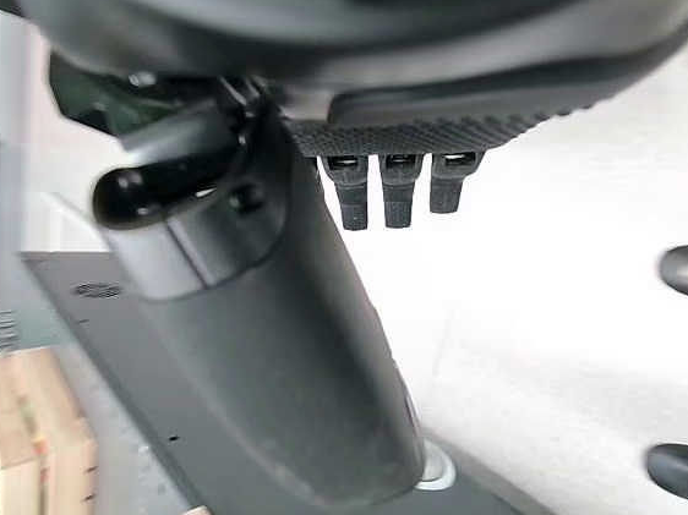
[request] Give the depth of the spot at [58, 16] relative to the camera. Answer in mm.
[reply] 41 mm
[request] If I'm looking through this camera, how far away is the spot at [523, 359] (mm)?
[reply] 562 mm
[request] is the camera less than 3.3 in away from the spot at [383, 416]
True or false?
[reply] True
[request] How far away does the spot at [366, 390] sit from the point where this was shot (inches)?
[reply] 2.5 in
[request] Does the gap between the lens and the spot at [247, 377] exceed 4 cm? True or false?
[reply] True
